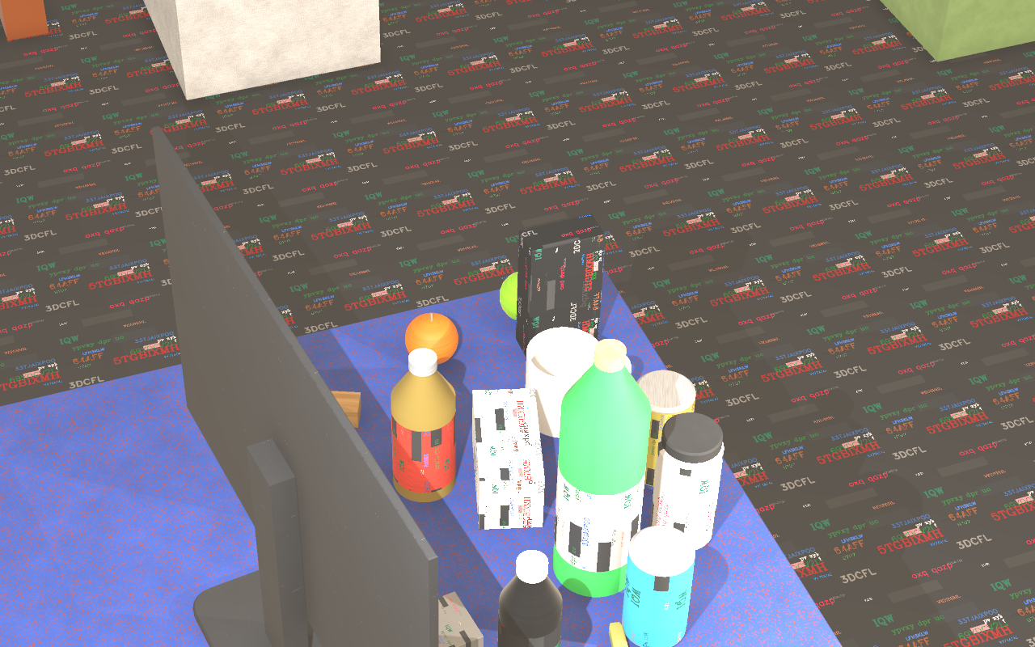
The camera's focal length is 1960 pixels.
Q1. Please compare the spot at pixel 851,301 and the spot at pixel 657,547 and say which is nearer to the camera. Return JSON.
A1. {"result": "spot at pixel 657,547"}

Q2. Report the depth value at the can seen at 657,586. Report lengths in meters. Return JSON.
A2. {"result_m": 1.91}

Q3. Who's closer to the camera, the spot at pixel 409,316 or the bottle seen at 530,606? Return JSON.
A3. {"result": "bottle seen at 530,606"}

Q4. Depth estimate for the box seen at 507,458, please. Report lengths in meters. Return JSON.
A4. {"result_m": 2.07}

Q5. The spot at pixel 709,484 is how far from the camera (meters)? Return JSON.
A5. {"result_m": 2.01}

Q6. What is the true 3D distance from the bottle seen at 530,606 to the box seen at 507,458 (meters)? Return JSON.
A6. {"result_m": 0.27}

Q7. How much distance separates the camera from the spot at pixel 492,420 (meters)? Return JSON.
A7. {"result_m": 2.11}

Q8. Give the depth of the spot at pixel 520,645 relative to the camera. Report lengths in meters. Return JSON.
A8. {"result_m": 1.86}

